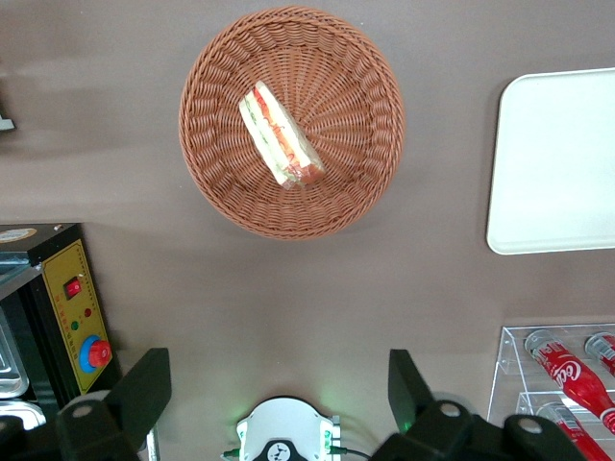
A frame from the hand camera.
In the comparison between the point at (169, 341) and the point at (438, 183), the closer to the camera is the point at (438, 183).
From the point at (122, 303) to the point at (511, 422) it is 66.7 centimeters.
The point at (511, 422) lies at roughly 9.7 centimeters from the camera.
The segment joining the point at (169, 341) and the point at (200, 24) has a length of 51.5 centimeters.
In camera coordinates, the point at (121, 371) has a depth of 69.5 centimeters.
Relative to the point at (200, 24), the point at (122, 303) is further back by 15.5 centimeters.
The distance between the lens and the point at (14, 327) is 48.9 centimeters.
